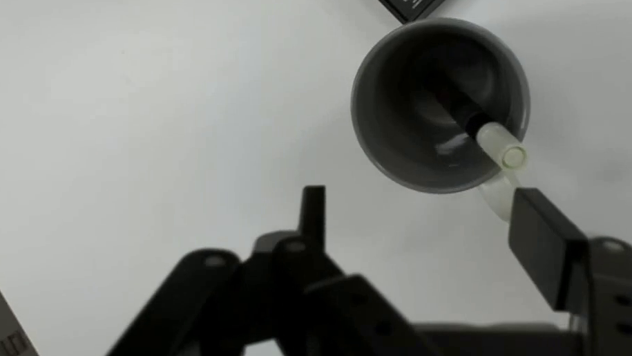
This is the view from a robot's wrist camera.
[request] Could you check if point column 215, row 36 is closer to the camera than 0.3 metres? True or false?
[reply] false
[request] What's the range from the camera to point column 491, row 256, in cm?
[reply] That's 39.1 centimetres.
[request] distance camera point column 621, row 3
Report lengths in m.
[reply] That's 0.316 metres.
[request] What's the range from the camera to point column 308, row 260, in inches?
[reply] Estimated at 4.6 inches.
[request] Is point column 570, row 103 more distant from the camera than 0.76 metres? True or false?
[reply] false
